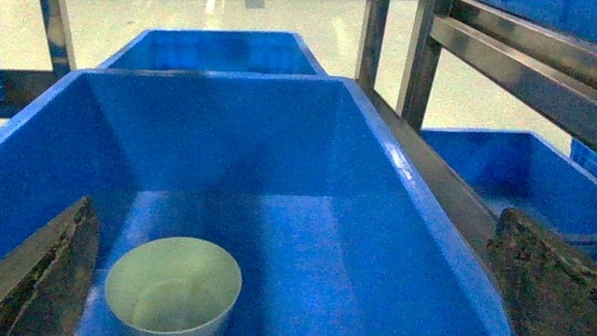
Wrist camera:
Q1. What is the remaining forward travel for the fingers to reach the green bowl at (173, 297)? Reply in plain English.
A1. The fingertips would draw even with the green bowl at (173, 297) after a forward move of 23.1 centimeters.

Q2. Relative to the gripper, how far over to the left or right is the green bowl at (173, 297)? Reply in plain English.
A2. To line the gripper up with the green bowl at (173, 297), it needs to move 8.8 centimeters left.

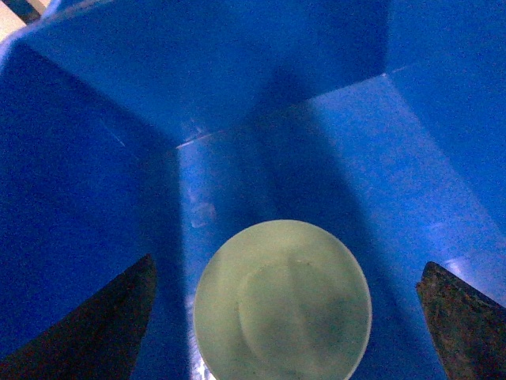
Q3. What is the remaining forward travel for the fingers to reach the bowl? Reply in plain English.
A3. The fingertips would draw even with the bowl after a forward move of 10.1 centimeters.

